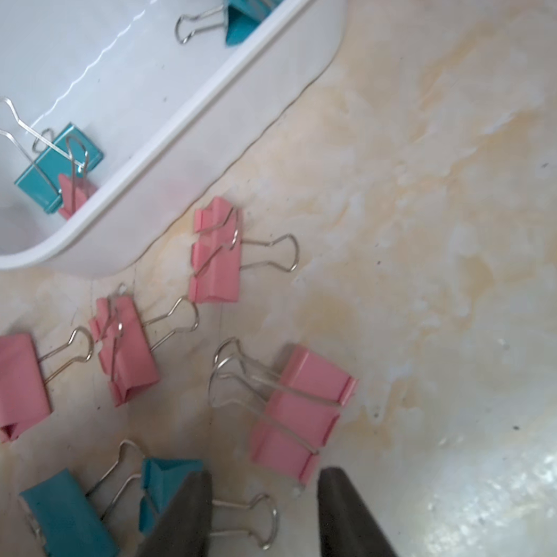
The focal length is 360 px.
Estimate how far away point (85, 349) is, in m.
0.213
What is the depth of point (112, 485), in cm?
19.0
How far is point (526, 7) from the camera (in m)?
0.188
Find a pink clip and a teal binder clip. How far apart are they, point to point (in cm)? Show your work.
Pink clip: pixel (313, 386), depth ≈ 15.9 cm
Teal binder clip: pixel (39, 179), depth ≈ 22.8 cm
Gap across the image ≈ 19.5 cm
Depth gap = 22.8 − 15.9 = 6.9 cm
Total distance = √(gap across the image² + depth gap²) = √(19.5² + 6.9²) = 20.7 cm
